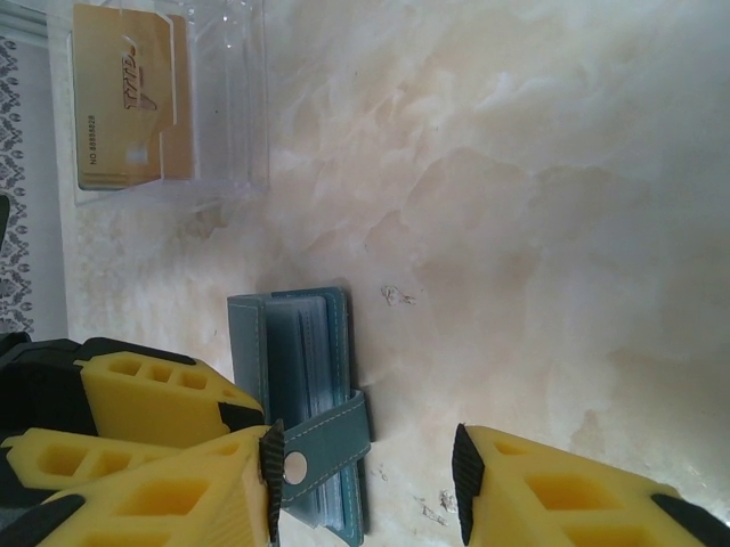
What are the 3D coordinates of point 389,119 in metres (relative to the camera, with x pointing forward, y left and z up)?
(0.162, -0.009, 0.057)

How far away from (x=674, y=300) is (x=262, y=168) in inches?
7.33

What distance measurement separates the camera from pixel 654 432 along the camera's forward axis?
0.340 feet

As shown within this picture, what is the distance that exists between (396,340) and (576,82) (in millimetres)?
98

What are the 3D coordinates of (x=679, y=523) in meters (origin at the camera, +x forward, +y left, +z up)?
(0.056, -0.040, -0.031)

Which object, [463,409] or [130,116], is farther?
[130,116]

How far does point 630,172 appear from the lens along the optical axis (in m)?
0.105

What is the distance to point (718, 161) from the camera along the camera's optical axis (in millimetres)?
93

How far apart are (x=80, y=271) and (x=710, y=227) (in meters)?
0.652

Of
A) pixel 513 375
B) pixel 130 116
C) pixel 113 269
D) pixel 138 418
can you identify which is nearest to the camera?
pixel 513 375

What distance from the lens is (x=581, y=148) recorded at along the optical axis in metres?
0.113

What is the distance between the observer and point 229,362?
0.865ft

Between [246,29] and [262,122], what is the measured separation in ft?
0.178

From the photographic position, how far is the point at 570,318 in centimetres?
11.7

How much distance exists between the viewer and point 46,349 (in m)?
0.152

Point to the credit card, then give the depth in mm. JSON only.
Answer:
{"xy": [129, 97], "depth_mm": 239}

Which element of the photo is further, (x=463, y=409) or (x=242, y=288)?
(x=242, y=288)

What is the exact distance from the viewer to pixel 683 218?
98 millimetres
